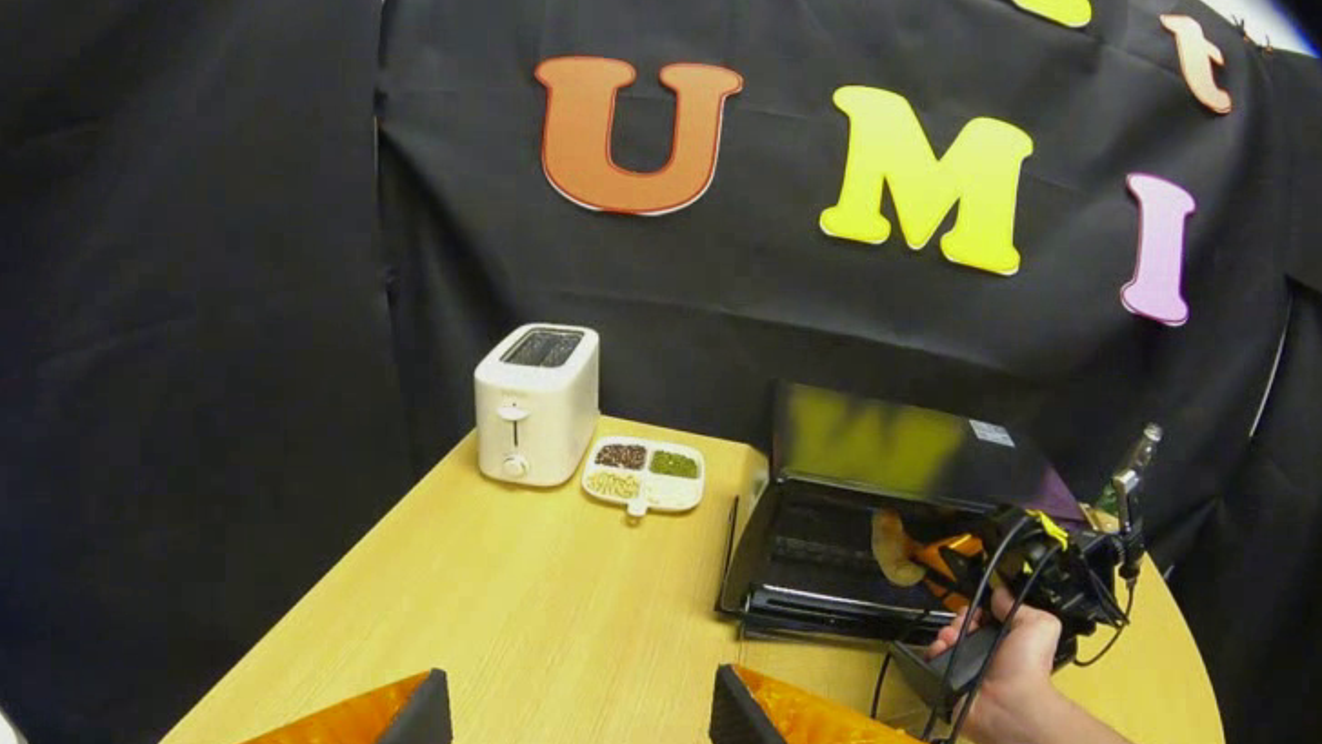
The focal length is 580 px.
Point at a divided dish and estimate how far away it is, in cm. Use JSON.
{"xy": [644, 473], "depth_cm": 69.3}
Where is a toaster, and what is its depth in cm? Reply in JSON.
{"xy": [537, 402], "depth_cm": 61.1}
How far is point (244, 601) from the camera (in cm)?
75.3
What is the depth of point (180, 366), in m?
0.581
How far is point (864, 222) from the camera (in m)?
0.749
